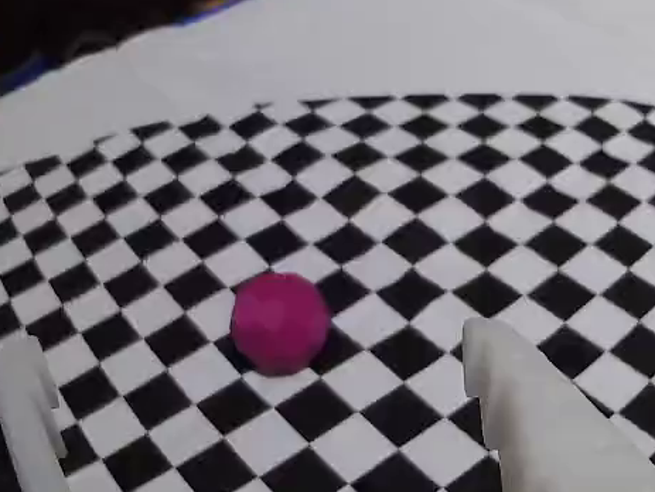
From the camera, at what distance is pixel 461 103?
38.8cm

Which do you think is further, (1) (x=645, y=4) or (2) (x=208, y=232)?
(1) (x=645, y=4)

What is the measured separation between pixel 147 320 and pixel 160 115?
15.5 centimetres

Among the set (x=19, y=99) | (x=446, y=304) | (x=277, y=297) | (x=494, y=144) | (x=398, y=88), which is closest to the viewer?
(x=277, y=297)

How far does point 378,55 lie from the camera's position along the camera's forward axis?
0.44m

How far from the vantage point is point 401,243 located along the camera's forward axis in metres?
0.31

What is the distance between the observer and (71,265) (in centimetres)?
32.4

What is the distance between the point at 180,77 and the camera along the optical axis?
1.449 ft

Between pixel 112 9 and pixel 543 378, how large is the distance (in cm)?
114.7

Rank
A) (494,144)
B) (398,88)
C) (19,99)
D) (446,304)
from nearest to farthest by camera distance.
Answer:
(446,304), (494,144), (398,88), (19,99)

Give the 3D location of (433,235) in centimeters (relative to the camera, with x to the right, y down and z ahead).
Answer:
(4.3, -0.4, 31.3)

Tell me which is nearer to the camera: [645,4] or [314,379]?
[314,379]

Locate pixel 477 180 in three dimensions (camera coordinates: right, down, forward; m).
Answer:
(0.066, -0.029, 0.337)

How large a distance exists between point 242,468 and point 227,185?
154mm

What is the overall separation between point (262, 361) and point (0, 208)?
19.2 centimetres

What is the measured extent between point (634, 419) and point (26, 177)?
315 mm

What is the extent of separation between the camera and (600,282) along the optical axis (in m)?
0.28

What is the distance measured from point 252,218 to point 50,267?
0.313 feet

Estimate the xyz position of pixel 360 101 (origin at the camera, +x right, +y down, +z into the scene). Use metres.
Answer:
(0.017, -0.075, 0.401)

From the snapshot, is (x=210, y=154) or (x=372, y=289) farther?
(x=210, y=154)

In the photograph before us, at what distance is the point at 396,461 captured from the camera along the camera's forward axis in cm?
23.5

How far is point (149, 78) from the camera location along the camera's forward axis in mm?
446

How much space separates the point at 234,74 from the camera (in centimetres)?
43.8
